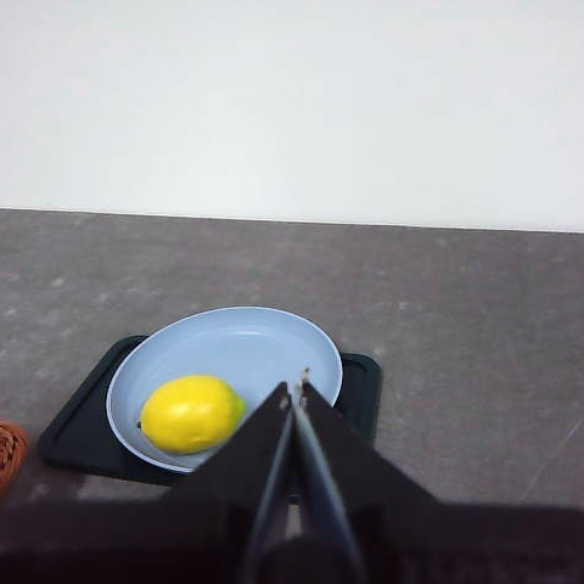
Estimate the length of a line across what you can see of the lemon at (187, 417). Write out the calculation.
Actual size ≈ 6.8 cm
Edge pixels: (158, 447), (224, 381)
Size in the image = sqrt((224 - 158)^2 + (447 - 381)^2) = 93 px
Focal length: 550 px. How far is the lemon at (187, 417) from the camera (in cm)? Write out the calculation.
Depth = focal length * actual size / size in the image = 550 * 6.8 / 93 = 40.2 cm
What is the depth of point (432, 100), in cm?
66.8
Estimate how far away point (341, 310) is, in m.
0.596
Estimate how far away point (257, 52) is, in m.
0.688
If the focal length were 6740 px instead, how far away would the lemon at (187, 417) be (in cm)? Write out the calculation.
Depth = focal length * actual size / size in the image = 6740 * 6.8 / 93 = 492.8 cm
